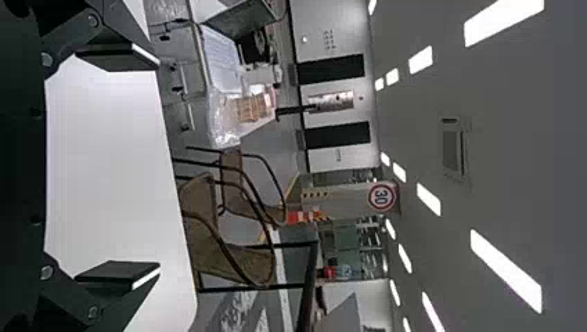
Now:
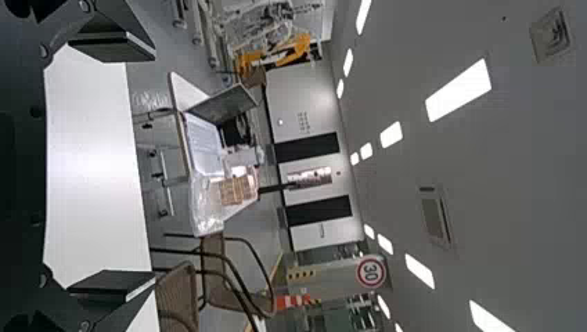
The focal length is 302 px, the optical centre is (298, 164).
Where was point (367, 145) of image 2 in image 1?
[394, 71]
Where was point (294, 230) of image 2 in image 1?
[311, 152]
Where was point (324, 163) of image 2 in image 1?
[347, 88]
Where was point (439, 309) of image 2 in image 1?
[441, 234]
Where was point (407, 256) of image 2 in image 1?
[419, 185]
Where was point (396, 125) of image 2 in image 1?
[428, 50]
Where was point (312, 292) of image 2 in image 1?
[324, 210]
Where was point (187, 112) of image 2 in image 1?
[204, 25]
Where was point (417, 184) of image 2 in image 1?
[440, 115]
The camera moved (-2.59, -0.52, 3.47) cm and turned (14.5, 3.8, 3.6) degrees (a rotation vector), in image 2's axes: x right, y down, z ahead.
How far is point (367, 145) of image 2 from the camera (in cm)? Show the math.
Same point in image 1: (394, 71)
Lens distortion: small
With the camera's turn undone = (394, 71) rotated by (-14.5, -3.8, -3.6) degrees = (365, 146)
Disparity in x = 365 - 367 = -2 px, too small to triangulate
Estimated depth ≈ 736.0 cm
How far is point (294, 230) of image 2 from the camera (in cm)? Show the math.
Same point in image 1: (311, 152)
Lens distortion: small
With the camera's turn undone = (311, 152) rotated by (-14.5, -3.8, -3.6) degrees = (293, 229)
Disparity in x = 293 - 294 = -1 px, too small to triangulate
Estimated depth ≈ 945.3 cm
